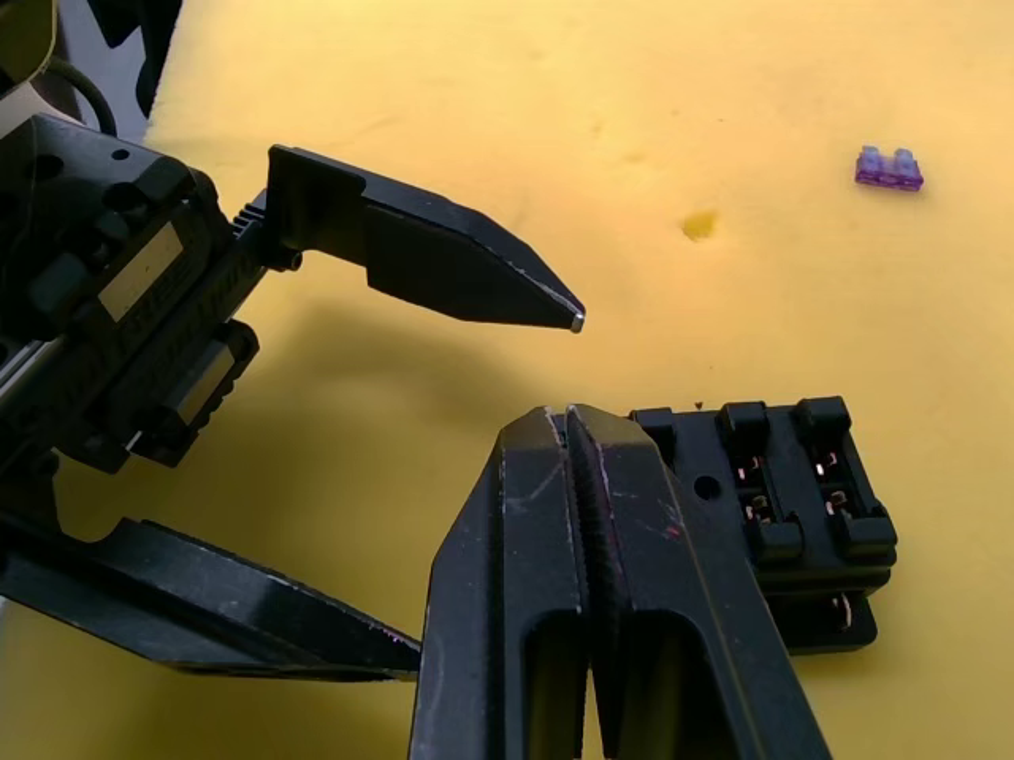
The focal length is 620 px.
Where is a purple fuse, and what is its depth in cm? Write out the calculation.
Pixel: (875, 170)
Opposite edges: (856, 165), (919, 171)
Span in the image = sqrt((919 - 856)^2 + (171 - 165)^2) = 63 px
Actual span: about 1.9 cm
Depth = focal length * actual span / span in the image = 620 * 1.9 / 63 = 18.7 cm
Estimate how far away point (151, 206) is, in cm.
11.4
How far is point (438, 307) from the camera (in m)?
0.148
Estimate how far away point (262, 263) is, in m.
0.148
